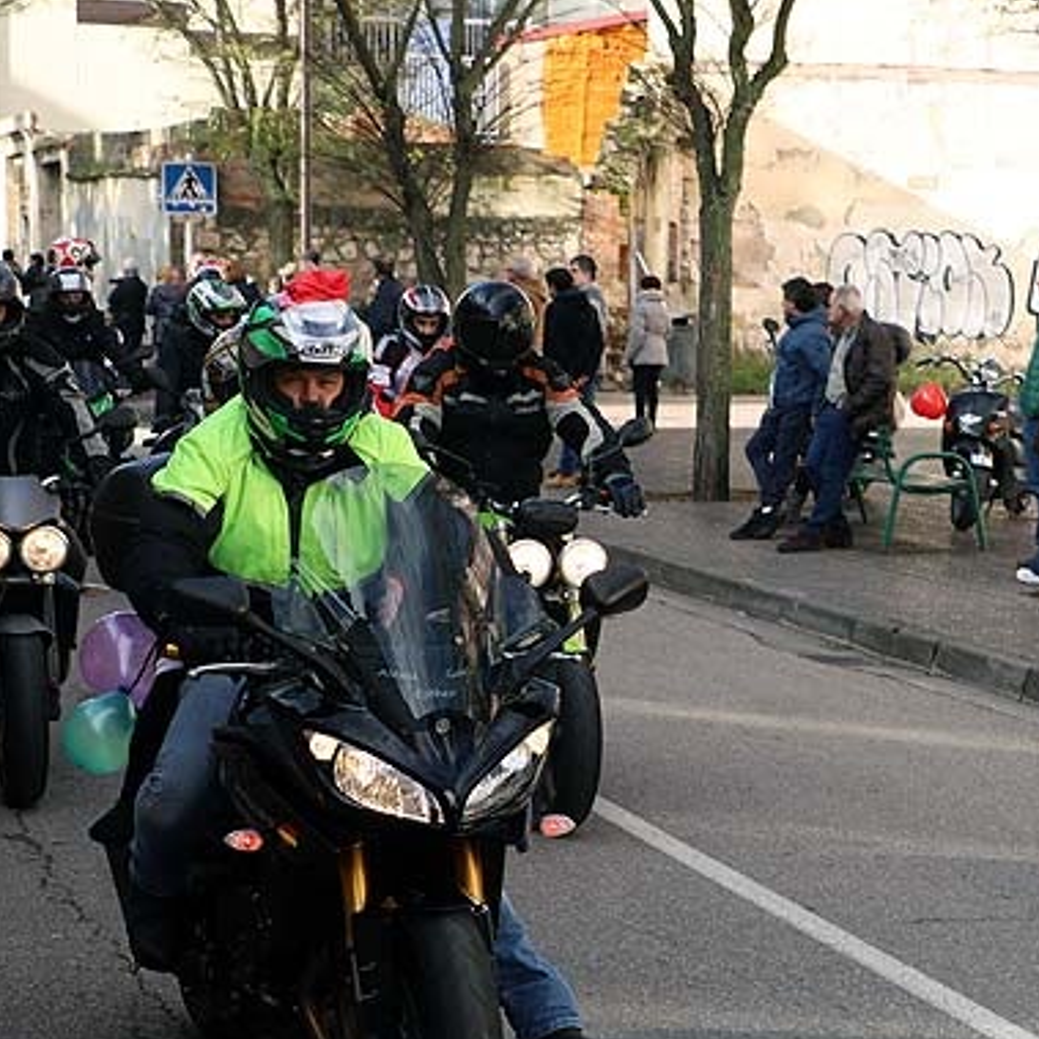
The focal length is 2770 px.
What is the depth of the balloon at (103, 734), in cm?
583.6
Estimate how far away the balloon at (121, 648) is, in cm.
585.9
